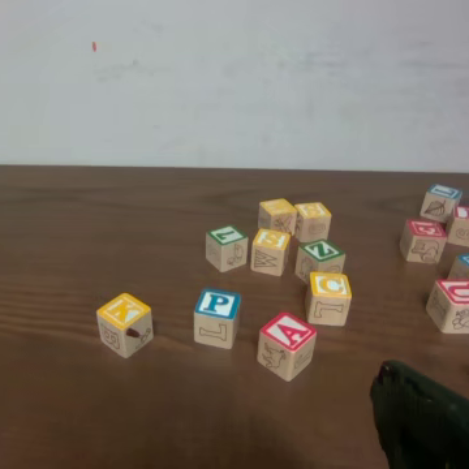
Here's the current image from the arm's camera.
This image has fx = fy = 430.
Query: i need the depth for the yellow block at (124, 310)
[cm]
Result: 31.4 cm
Query: How far must the jaws travel forward to reach the level of the pale block at (228, 241) (cm)?
Result: 27.6 cm
Query: In the left-right direction, how far is the pale block at (228, 241) from the fingers (cm)?
Result: right: 4.7 cm
Query: Is the gripper to the left of the yellow block at (124, 310) in the image? (Y/N)
Result: N
